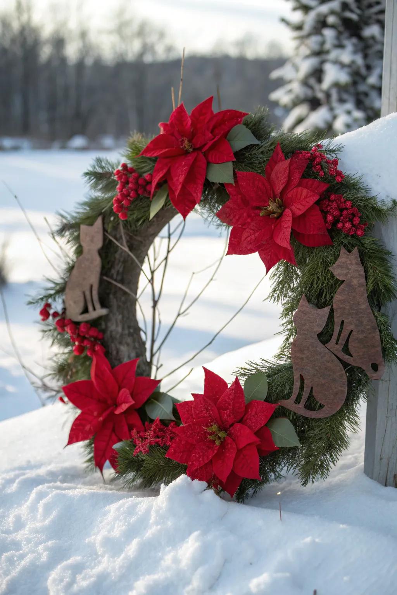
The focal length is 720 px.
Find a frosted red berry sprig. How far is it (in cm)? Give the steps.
Pixel: (75, 332)
Opposite edges: (42, 308), (103, 351)
Span in pixels = √((103 - 42)² + (351 - 308)²) = 75 px
True span ≈ 11.9 cm
Depth = focal length · true span / span in pixels = 720 · 11.9 / 75 = 114.2 cm
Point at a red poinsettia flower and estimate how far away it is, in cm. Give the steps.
Pixel: (222, 434)
Opposite edges: (218, 484), (225, 382)
Span in pixels = √((225 - 218)² + (484 - 382)²) = 102 px
True span ≈ 13.4 cm
Depth = focal length · true span / span in pixels = 720 · 13.4 / 102 = 94.6 cm
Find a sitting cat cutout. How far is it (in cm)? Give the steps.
Pixel: (355, 317)
Opposite edges: (342, 247), (371, 378)
Span in pixels = √((371 - 342)² + (378 - 247)²) = 134 px
True span ≈ 16.7 cm
Depth = focal length · true span / span in pixels = 720 · 16.7 / 134 = 89.7 cm
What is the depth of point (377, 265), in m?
0.894
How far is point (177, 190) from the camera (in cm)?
96.9
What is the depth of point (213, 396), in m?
0.964
